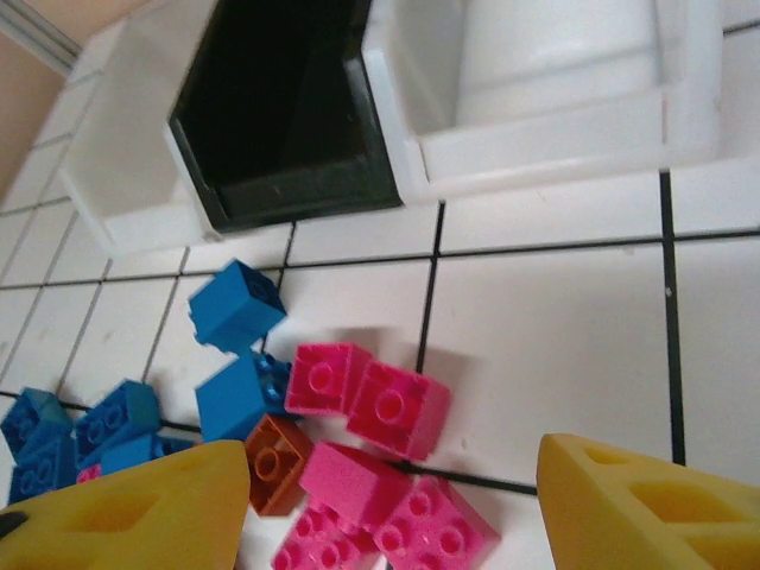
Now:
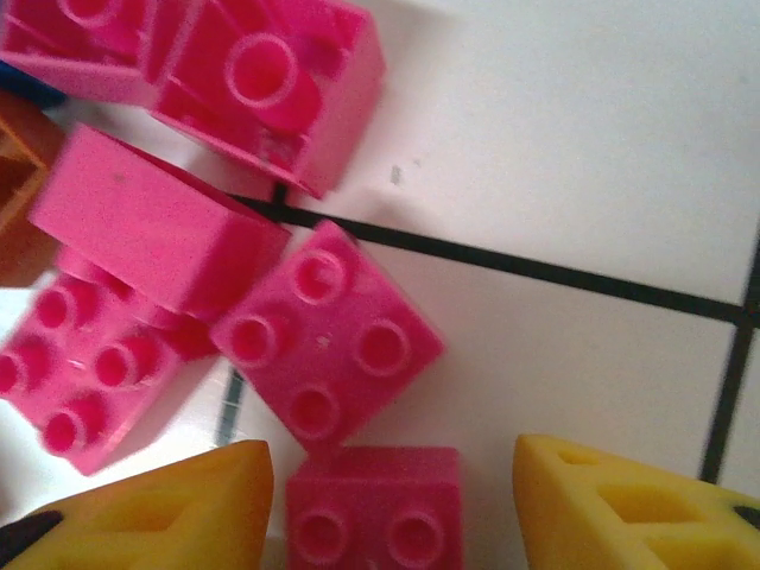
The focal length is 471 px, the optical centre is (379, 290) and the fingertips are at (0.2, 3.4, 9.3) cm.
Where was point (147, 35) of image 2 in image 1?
[343, 395]
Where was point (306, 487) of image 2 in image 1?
out of view
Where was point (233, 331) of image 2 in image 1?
[383, 537]
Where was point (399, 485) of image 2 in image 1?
out of view
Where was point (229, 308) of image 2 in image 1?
[381, 524]
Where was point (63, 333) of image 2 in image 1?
[307, 540]
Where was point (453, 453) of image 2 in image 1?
out of view
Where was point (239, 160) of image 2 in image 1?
[382, 449]
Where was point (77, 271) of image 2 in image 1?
[316, 508]
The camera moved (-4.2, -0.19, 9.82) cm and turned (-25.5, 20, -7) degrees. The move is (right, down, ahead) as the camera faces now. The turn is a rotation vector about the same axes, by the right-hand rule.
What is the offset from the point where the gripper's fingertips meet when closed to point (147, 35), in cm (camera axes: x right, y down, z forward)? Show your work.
Match in image 1: (343, 395)
Lens distortion: small
Corrected for the turn = (343, 395) rotated by (25.5, -20, 7) degrees = (162, 163)
Shift in y = 163 - 35 = 128 px
Pixels from centre = 163 - 290 = -127 px
Depth = (focal length * move down - pixels from centre * move ahead) / shift = (471 * (-0.19) - (-127) * 9.82) / 128 = (-89.49 - (-1247.14)) / 128 = 1157.65 / 128 = 9.0 cm
Right of the camera = (x - centre x) * depth / focal length = (147 - 379) * 9.0 / 471 = -4.4 cm
Down from the camera = (y - centre y) * depth / focal length = (35 - 290) * 9.0 / 471 = -4.9 cm
From the fingertips = (right, down, depth) - fingertips = (-4.4, -4.9, 9.0) - (0.2, 3.4, 9.3) = (-4.6, -8.3, -0.3) cm
Would closing now pinch that exact spot? no
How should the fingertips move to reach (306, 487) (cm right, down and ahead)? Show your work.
Match in image 1: out of view, so can't triangulate
Depth by eye: about 8.1 cm
Right of the camera = (x - centre x) * depth / focal length = (306 - 379) * 8.1 / 471 = -1.3 cm
Down from the camera = (y - centre y) * depth / focal length = (487 - 290) * 8.1 / 471 = 3.4 cm
From the fingertips = (right, down, depth) - fingertips = (-1.3, 3.4, 8.1) - (0.2, 3.4, 9.3) = (-1.5, 0.0, -1.2) cm
Would closing now pinch that exact spot? yes
